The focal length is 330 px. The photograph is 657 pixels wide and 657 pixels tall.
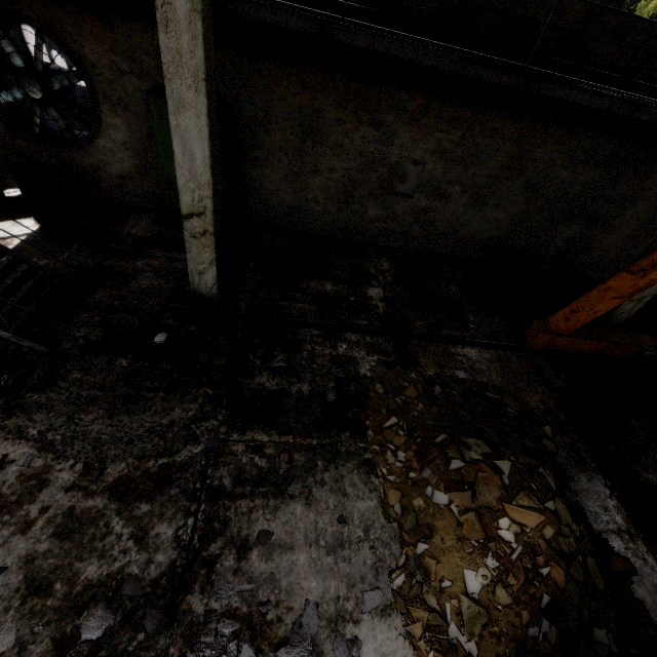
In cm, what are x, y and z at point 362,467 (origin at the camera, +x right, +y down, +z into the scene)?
(44, 180, 425)

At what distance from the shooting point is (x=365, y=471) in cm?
422

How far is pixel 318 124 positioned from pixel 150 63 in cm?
317

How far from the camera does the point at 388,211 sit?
8016mm

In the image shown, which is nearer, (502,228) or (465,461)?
(465,461)

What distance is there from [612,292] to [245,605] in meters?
6.53

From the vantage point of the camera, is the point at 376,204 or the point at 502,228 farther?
the point at 502,228

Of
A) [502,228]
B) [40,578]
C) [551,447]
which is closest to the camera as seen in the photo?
[40,578]

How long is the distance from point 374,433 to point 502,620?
2235 mm

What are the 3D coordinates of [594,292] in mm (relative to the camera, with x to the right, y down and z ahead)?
(4444, -608, 5480)

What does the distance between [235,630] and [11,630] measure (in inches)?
71.0

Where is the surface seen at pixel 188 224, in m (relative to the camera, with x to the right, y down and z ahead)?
(-2.10, -1.56, 4.92)

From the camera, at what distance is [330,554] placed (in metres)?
3.50

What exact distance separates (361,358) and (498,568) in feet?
10.5

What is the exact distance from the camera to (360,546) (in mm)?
3609

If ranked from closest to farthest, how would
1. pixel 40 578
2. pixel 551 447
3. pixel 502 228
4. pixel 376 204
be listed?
pixel 40 578 → pixel 551 447 → pixel 376 204 → pixel 502 228

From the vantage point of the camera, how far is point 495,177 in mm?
7512

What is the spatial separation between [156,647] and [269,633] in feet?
3.11

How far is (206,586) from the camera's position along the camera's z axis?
10.3 ft

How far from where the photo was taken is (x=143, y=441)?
396 cm

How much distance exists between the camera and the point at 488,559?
133 inches

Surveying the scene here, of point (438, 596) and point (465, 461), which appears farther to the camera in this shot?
point (465, 461)

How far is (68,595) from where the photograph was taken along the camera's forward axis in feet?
9.55
